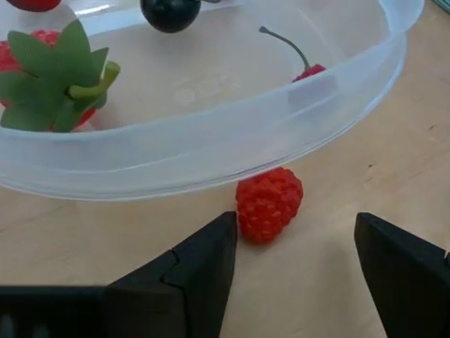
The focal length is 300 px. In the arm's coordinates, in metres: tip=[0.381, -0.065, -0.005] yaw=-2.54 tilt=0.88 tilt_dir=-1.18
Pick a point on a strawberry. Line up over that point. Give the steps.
Strawberry: pixel (46, 80)
Where the gripper would land: (288, 225)
Offset right in the image ≈ -0.082 m
Offset up in the image ≈ 0.032 m
Image right, in the arm's axes = (cos(yaw), sin(yaw)) = (cos(-2.54), sin(-2.54)) = (-0.824, -0.566)
Image up, in the arm's axes = (-sin(yaw), cos(yaw)) = (0.566, -0.824)
Move = offset right × image right + offset up × image up = -0.082 × (-0.824, -0.566) + 0.032 × (0.566, -0.824) = (0.086, 0.020) m
New position = tip + move = (0.381, -0.065) + (0.086, 0.020) = (0.467, -0.045) m
Length of the move = √(0.086² + 0.020²) = 0.088 m
Lined up already (within 0.02 m)? 0.088 ≥ 0.02, so no
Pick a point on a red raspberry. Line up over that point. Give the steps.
Red raspberry: pixel (269, 204)
Where the gripper would land: (288, 225)
Offset right in the image ≈ -0.009 m
Offset up in the image ≈ 0.004 m
Image right, in the arm's axes = (cos(yaw), sin(yaw)) = (cos(-2.54), sin(-2.54)) = (-0.824, -0.566)
Image up, in the arm's axes = (-sin(yaw), cos(yaw)) = (0.566, -0.824)
Move = offset right × image right + offset up × image up = -0.009 × (-0.824, -0.566) + 0.004 × (0.566, -0.824) = (0.010, 0.002) m
New position = tip + move = (0.381, -0.065) + (0.010, 0.002) = (0.391, -0.063) m
Length of the move = √(0.010² + 0.002²) = 0.010 m
Lined up already (within 0.02 m)? 0.010 < 0.02, so yes
